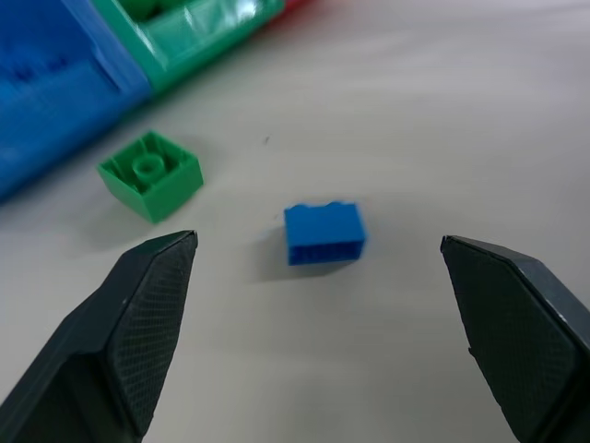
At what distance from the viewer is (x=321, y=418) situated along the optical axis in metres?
0.10

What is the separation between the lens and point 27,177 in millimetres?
169

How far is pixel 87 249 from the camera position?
168 millimetres

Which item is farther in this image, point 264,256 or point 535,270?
point 264,256

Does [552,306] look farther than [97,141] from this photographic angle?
No

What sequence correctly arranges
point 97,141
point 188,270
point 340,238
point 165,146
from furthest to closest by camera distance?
point 97,141, point 165,146, point 340,238, point 188,270

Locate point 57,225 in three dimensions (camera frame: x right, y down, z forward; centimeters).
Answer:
(-11.4, 0.1, 17.7)

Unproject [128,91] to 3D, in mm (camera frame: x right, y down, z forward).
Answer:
(-84, -68, 186)

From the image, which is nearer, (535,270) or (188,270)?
(535,270)

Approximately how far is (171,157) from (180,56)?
64mm

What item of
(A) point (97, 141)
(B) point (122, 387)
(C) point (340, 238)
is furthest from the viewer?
(A) point (97, 141)

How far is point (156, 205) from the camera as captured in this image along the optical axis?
167 millimetres

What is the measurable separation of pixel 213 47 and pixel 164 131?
0.194 feet

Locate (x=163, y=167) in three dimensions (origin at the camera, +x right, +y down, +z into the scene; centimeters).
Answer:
(-6.0, -2.6, 17.0)

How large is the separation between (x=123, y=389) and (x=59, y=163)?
0.18 metres

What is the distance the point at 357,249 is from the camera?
15.4 centimetres

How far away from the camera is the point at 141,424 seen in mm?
67

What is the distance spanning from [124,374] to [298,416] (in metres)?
0.06

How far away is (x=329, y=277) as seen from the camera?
0.507 feet

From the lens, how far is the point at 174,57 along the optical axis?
0.20 metres

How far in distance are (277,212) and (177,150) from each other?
56 millimetres

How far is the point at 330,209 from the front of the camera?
159 millimetres
